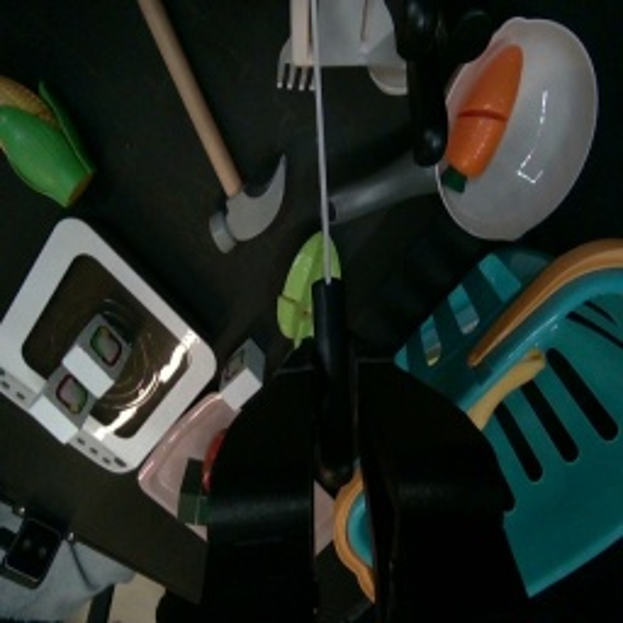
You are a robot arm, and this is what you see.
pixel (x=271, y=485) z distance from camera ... 71 millimeters
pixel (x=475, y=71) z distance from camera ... 267 millimeters
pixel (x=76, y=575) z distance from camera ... 638 millimeters
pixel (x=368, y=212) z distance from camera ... 290 millimeters
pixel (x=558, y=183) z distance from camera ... 290 millimeters
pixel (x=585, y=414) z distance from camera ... 336 millimeters
